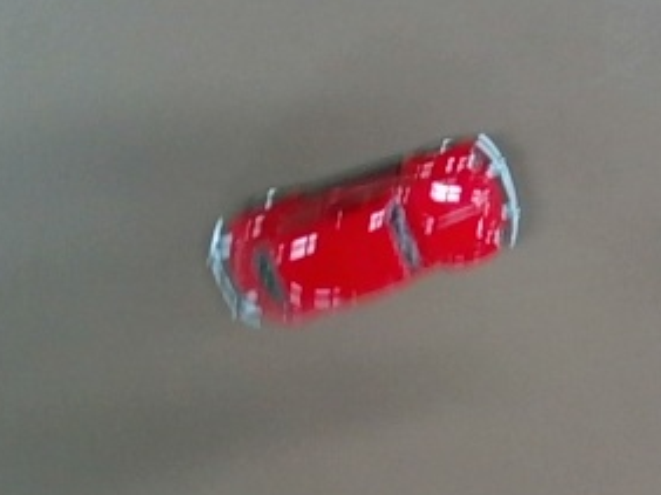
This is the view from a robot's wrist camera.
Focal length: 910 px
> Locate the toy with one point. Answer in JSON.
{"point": [364, 231]}
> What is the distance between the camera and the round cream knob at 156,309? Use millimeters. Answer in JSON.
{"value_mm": null}
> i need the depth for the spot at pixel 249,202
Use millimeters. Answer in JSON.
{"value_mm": 358}
